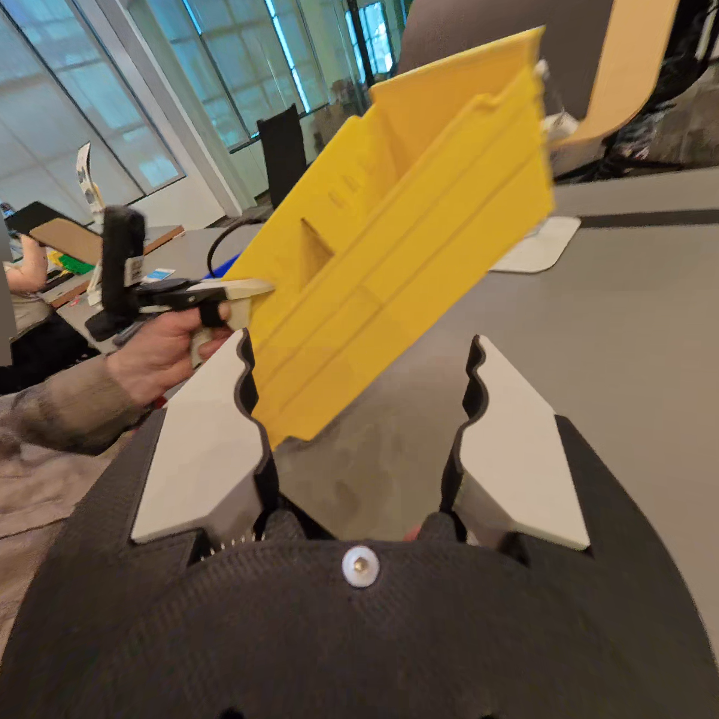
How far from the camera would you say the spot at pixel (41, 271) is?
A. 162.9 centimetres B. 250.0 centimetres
A.
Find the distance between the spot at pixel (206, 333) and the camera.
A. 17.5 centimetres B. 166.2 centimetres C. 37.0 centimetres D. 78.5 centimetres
C.
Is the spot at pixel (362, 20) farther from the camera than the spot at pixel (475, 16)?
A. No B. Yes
B.
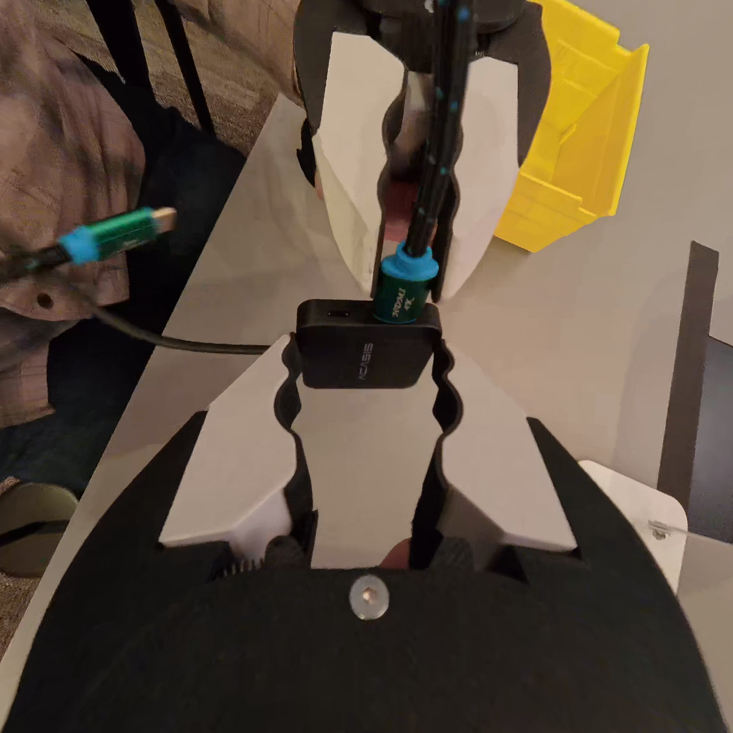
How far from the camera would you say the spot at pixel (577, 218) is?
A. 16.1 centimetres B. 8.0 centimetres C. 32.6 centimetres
C.
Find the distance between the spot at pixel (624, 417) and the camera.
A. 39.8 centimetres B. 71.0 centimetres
A.
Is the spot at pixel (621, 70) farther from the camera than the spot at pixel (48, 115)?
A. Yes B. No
A.
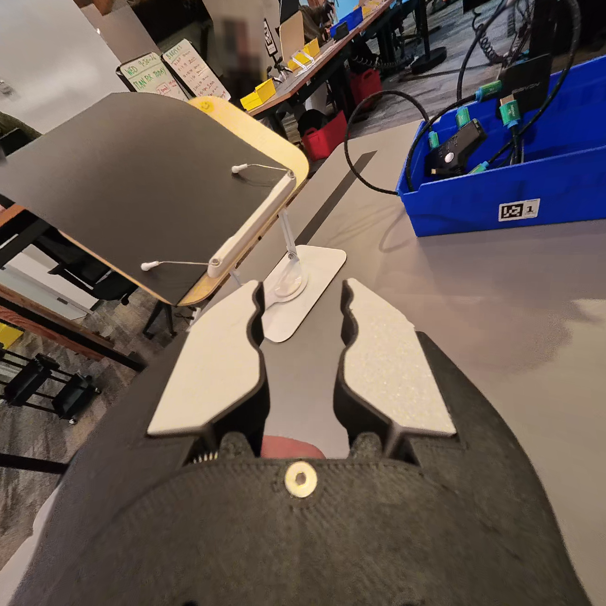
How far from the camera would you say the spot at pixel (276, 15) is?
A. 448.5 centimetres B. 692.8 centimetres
A.
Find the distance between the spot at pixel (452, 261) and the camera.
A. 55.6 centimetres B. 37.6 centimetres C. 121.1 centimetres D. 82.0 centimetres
B.
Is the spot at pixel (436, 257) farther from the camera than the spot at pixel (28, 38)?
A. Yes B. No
B.
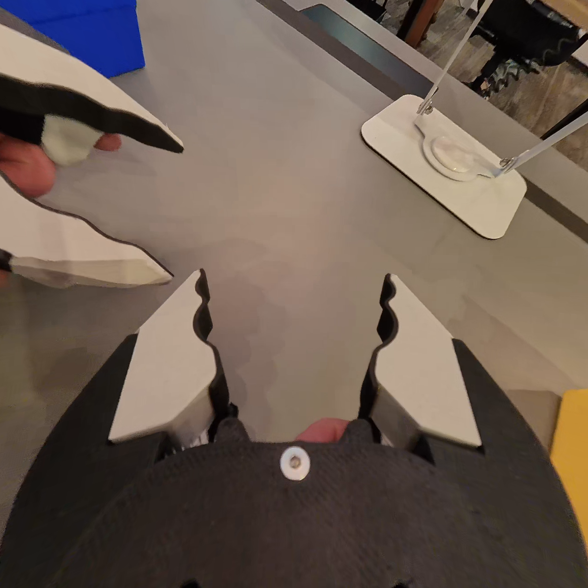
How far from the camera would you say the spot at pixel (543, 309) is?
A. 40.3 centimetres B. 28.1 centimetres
B.
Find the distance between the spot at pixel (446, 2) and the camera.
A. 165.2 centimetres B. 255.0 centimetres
B.
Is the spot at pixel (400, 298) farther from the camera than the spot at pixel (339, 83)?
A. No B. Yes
A.
